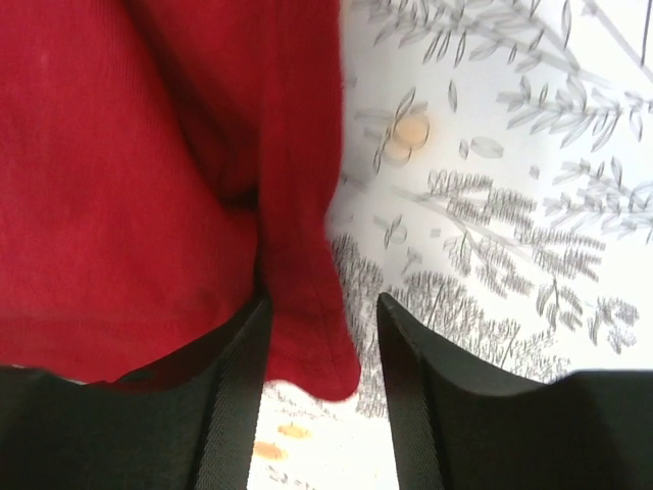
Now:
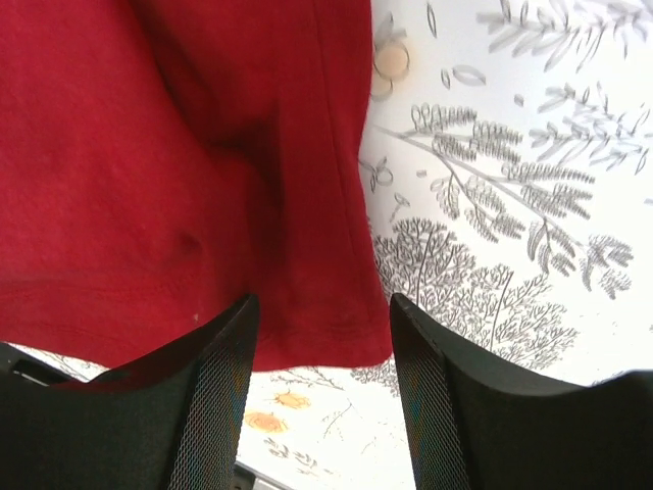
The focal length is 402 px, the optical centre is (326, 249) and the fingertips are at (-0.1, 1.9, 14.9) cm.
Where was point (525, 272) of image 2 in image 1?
[532, 326]
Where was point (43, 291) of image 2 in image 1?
[51, 323]
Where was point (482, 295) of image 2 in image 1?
[489, 344]
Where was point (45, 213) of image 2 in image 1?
[61, 259]
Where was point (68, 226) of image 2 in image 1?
[84, 270]
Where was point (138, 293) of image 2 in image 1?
[148, 332]
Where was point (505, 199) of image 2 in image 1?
[516, 260]
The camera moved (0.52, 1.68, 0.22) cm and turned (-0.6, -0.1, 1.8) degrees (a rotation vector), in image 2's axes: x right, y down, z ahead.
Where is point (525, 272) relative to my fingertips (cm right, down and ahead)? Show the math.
Match in image 1: (532, 326)
Lens distortion: small
Corrected for the turn = (532, 326) rotated by (0.6, 0.1, -1.8) degrees = (535, 315)
Shift in y = 315 - 272 = 43 px
Pixels from centre = 315 - 249 = 66 px
Depth = (focal length · move down - pixels from centre · move ahead) / shift = (402 · 1.68 - 66 · 0.22) / 43 = (675.36 - 14.52) / 43 = 660.84 / 43 = 15.4 cm
Right of the camera = (x - centre x) · depth / focal length = (525 - 326) · 15.4 / 402 = 7.6 cm
Down from the camera = (y - centre y) · depth / focal length = (272 - 249) · 15.4 / 402 = 0.9 cm
From the fingertips = (right, down, depth) - fingertips = (7.6, 0.9, 15.4) - (-0.1, 1.9, 14.9) = (7.7, -1.0, 0.5) cm
Between the fingers? no
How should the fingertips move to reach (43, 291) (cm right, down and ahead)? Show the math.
Match in image 1: (51, 323)
Lens distortion: small
Corrected for the turn = (51, 323) rotated by (0.6, 0.1, -1.8) degrees = (55, 327)
Shift in y = 327 - 291 = 36 px
Pixels from centre = 327 - 249 = 78 px
Depth = (focal length · move down - pixels from centre · move ahead) / shift = (402 · 1.68 - 78 · 0.22) / 36 = (675.36 - 17.16) / 36 = 658.2 / 36 = 18.3 cm
Right of the camera ≈ -13.1 cm
Down from the camera ≈ 1.9 cm
From the fingertips = (right, down, depth) - fingertips = (-13.1, 1.9, 18.3) - (-0.1, 1.9, 14.9) = (-13.0, 0.0, 3.4) cm
Between the fingers? no
